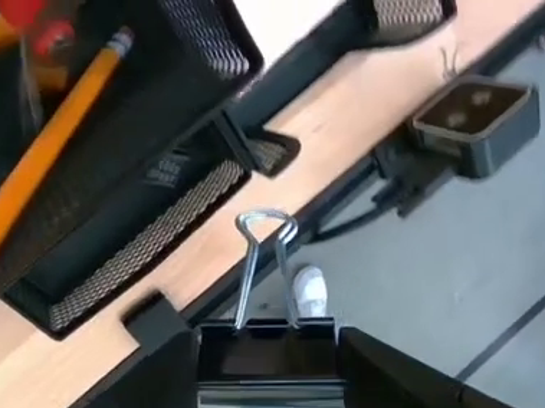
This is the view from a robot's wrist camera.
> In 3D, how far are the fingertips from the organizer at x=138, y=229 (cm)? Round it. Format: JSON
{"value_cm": 12}
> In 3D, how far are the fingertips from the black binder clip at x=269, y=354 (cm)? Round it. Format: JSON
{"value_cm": 1}
